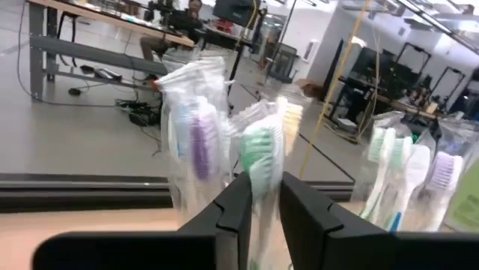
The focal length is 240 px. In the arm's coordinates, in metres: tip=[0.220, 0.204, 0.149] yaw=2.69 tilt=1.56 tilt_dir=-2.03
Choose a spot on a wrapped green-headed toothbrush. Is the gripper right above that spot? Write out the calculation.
Wrapped green-headed toothbrush: at (257, 150)
Where the gripper would land: (263, 179)
Offset right in the image ~ -0.008 m
Offset up in the image ~ -0.006 m (measured in the arm's xy plane; from this camera angle, the point appears above the landing spot)
Image right, in the arm's axes = (cos(yaw), sin(yaw)) = (cos(2.69), sin(2.69)) = (-0.900, 0.436)
Image up, in the arm's axes = (-sin(yaw), cos(yaw)) = (-0.436, -0.900)
Move = offset right * image right + offset up * image up = -0.008 * (-0.900, 0.436) + (-0.006) * (-0.436, -0.900) = (0.010, 0.002) m
Goal = tip + move = (0.220, 0.204) + (0.010, 0.002) = (0.230, 0.206) m
Distance to move = sqrt(0.010**2 + 0.002**2) = 0.010 m
Lined up (within 0.02 m)? 0.010 < 0.02, so yes
